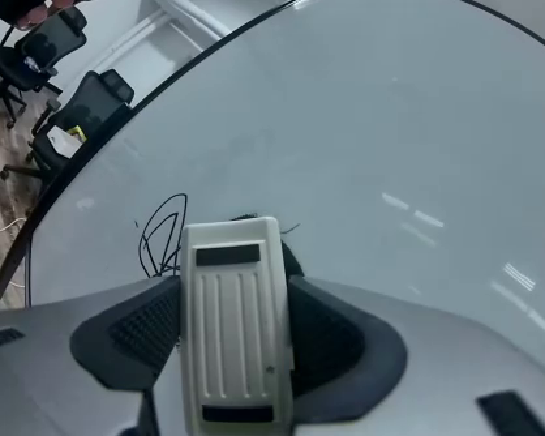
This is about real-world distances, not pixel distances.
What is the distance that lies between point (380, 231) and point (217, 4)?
10.409ft

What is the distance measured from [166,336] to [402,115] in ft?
0.69

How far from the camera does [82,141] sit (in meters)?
0.99

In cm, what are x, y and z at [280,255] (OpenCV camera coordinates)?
(0.4, 1.8, 9.7)

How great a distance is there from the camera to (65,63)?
1.17m

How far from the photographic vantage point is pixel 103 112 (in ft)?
3.57

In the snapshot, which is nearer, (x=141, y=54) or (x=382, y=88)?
(x=382, y=88)

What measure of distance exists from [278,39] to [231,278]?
28.7cm

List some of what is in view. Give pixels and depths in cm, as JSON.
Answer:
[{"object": "cream-white ribbed eraser", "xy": [232, 328], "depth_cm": 8.5}]

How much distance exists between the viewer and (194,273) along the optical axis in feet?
0.30

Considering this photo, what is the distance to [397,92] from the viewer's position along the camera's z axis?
14.2cm

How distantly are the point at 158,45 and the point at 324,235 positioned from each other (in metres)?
3.02

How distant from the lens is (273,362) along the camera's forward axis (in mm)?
82

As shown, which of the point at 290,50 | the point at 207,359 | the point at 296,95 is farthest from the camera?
the point at 290,50

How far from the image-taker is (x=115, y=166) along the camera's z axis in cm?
19.6

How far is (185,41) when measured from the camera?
1732 millimetres

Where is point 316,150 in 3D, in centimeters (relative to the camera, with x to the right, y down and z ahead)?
(3.4, -5.0, 14.5)

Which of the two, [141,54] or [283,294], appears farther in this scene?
[141,54]
